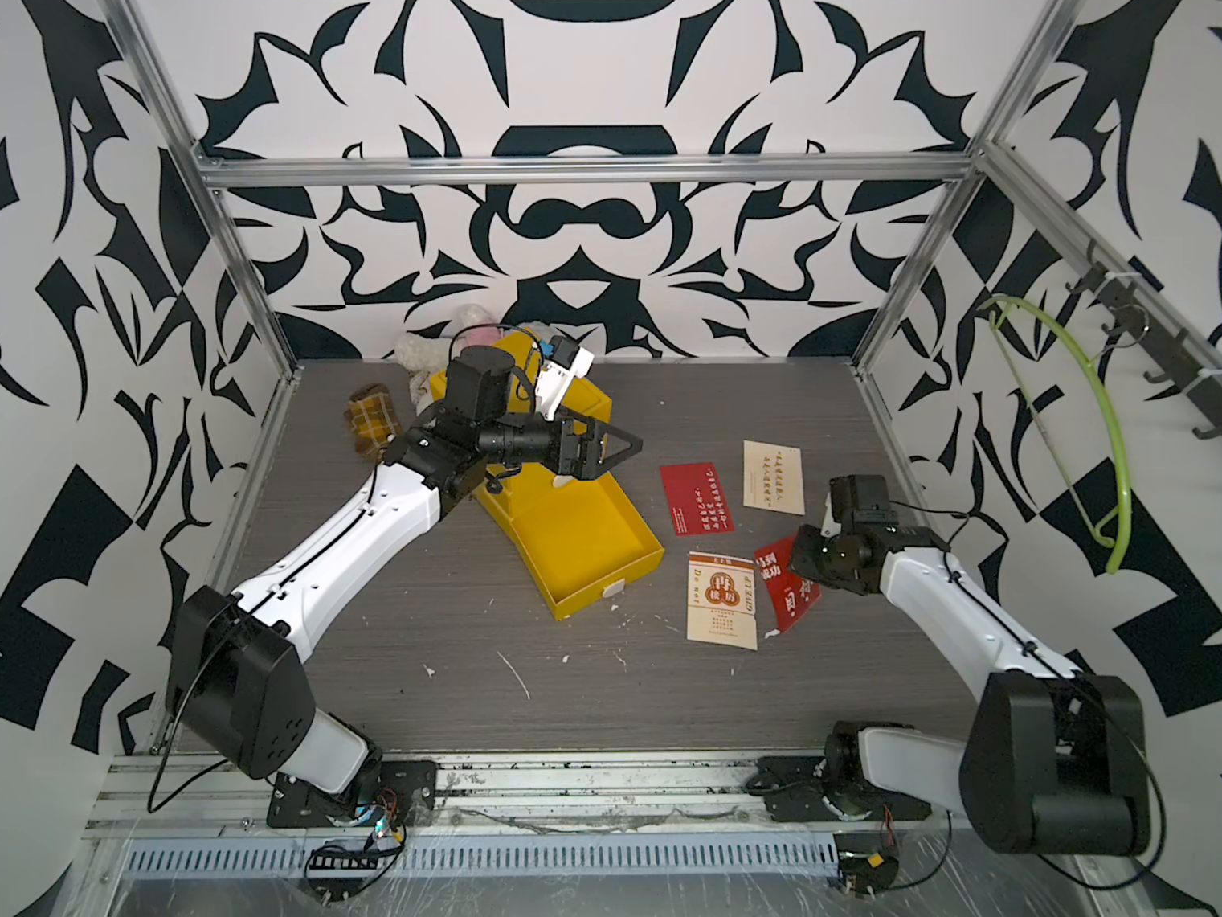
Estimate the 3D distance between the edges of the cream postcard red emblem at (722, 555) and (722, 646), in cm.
13.9
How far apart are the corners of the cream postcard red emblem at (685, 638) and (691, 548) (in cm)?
14.1
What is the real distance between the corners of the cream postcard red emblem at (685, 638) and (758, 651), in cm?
10.4
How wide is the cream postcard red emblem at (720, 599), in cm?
10.3
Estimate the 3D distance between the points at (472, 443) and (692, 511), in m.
0.532
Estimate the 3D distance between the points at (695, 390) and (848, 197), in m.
0.433
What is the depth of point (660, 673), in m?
0.854
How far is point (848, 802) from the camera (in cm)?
70.3
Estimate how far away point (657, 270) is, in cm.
111.5
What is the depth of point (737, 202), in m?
1.012
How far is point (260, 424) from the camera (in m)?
1.190
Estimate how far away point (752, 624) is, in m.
0.893
